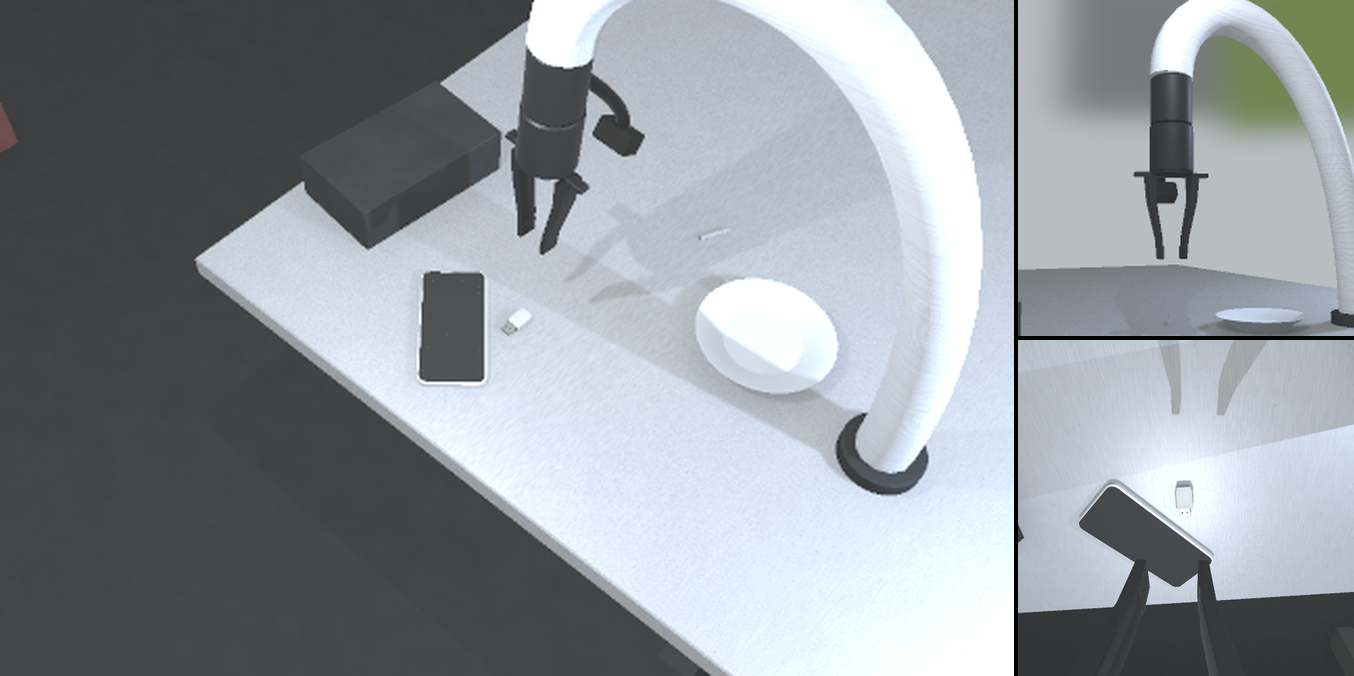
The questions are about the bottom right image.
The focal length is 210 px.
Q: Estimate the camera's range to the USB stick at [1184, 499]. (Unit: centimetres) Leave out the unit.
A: 22.5
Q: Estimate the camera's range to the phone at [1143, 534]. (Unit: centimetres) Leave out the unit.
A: 25.1
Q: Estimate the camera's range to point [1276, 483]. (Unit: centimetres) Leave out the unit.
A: 22.2
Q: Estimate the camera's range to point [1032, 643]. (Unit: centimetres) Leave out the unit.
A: 214.1
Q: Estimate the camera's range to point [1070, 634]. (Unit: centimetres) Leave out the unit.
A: 205.3
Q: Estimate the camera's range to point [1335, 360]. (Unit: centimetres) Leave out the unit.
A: 16.8
